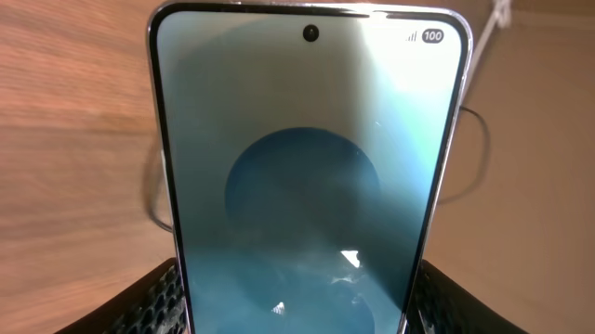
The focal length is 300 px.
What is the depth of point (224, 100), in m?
0.069
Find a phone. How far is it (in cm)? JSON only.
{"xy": [307, 89], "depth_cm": 6.8}
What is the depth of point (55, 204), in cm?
19.7
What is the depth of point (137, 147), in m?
0.220
